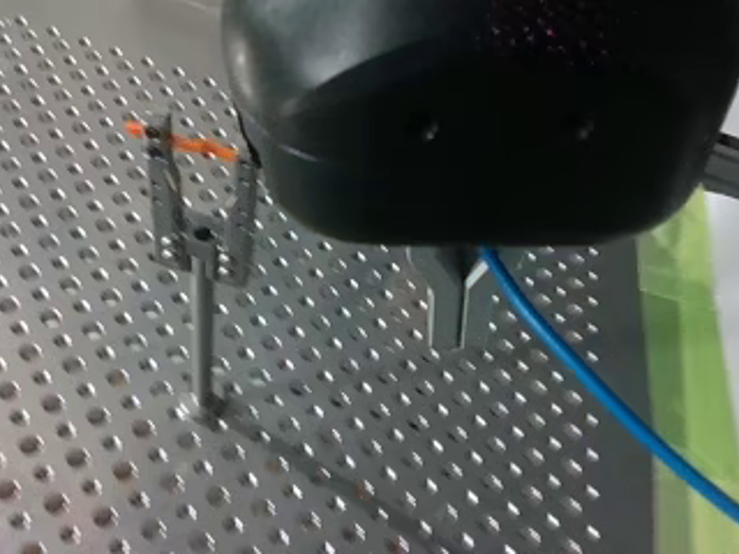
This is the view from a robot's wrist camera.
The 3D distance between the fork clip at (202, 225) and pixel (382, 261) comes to 18 cm.
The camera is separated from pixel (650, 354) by 40 cm.
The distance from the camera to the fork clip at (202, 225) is 24 cm.
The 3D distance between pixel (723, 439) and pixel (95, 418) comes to 32 cm.
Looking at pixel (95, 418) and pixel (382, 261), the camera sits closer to pixel (95, 418).
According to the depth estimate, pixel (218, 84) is 46 cm from the camera.
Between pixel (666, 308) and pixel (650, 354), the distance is 4 cm.
